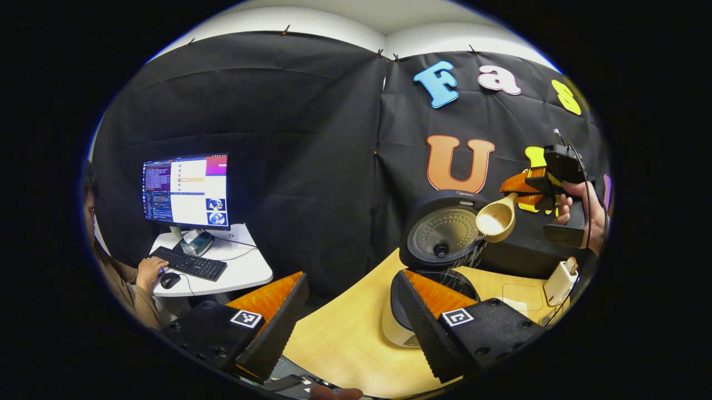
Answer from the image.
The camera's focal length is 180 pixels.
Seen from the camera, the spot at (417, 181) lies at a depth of 78.0 centimetres.
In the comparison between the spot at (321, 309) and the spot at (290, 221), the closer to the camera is the spot at (321, 309).
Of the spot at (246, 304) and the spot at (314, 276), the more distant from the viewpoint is the spot at (314, 276).
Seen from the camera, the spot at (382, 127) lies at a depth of 88.8 centimetres.
